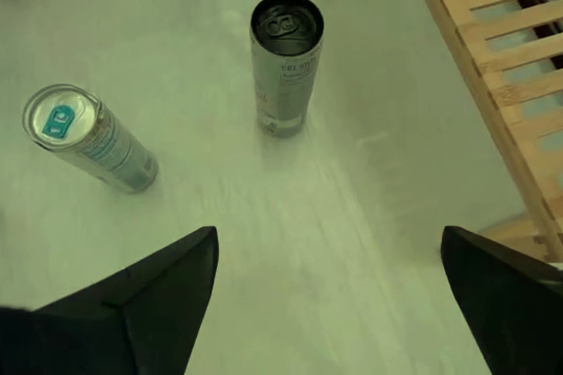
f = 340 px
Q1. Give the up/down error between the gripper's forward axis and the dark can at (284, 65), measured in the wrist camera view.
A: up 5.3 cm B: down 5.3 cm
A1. A

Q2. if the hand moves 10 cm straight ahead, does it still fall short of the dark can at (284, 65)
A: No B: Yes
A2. B

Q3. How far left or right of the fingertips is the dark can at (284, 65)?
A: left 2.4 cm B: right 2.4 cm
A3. A

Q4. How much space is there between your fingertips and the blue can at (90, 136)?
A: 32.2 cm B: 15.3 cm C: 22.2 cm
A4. C

